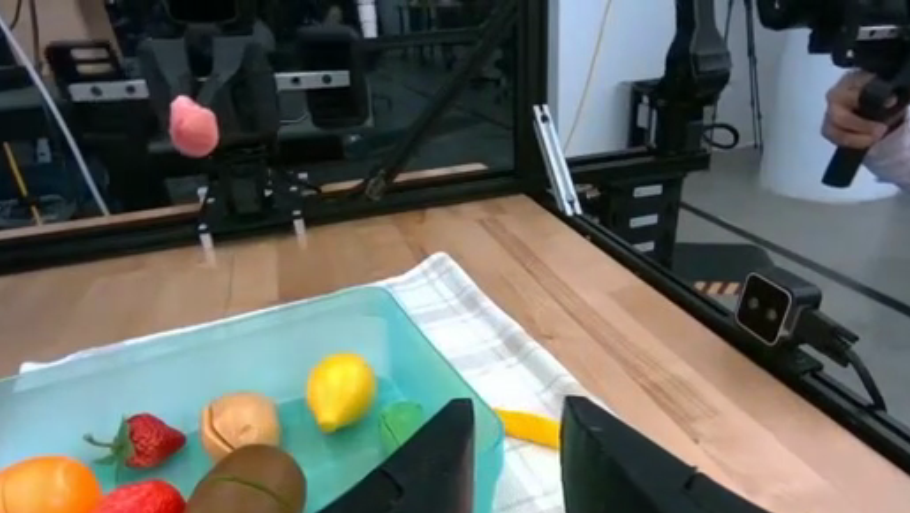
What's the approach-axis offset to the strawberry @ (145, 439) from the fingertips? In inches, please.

about 7.5 inches

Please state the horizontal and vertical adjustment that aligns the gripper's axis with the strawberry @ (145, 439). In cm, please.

19.8 centimetres to the left, then 12.0 centimetres down

